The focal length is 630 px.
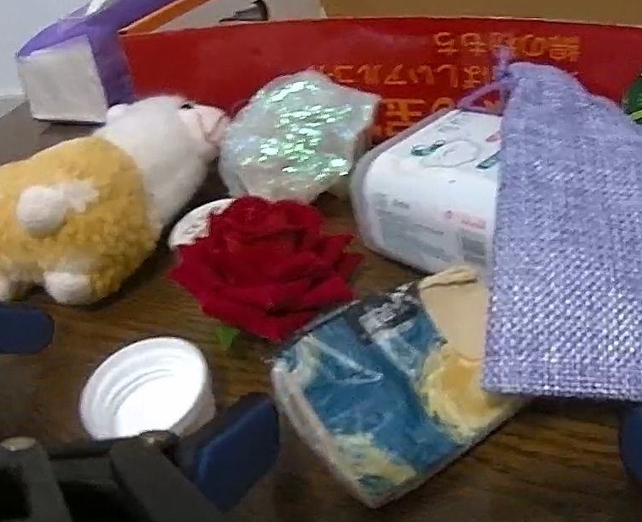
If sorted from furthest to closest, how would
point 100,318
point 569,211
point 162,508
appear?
point 100,318, point 569,211, point 162,508

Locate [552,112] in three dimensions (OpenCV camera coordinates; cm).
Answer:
(7.3, -4.8, 18.8)

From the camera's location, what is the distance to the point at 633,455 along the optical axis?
0.383 feet

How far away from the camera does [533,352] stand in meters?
0.137

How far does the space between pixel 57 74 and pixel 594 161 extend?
37.7 centimetres

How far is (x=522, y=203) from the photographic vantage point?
0.160 m

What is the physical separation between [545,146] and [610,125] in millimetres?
29

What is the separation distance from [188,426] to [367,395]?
0.052 m

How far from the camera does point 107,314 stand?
240 millimetres

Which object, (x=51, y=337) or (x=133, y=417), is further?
(x=51, y=337)

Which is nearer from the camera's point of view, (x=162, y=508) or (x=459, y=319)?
(x=162, y=508)

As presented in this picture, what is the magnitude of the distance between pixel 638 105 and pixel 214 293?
175mm

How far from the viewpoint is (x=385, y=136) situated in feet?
0.925

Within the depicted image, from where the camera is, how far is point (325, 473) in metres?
0.163

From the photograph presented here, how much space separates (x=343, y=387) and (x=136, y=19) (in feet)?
1.144

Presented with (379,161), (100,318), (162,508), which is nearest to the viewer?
(162,508)

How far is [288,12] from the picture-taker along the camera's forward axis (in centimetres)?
45.7

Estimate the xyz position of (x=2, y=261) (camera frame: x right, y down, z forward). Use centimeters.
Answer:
(-13.6, 0.1, 24.0)

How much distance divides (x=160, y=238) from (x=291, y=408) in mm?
140

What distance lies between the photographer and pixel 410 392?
0.159 metres

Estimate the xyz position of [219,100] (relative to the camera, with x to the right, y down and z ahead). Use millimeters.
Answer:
(-53, -80, 307)

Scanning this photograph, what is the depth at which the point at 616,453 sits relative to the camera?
0.478 ft

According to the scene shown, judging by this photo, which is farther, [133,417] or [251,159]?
[251,159]
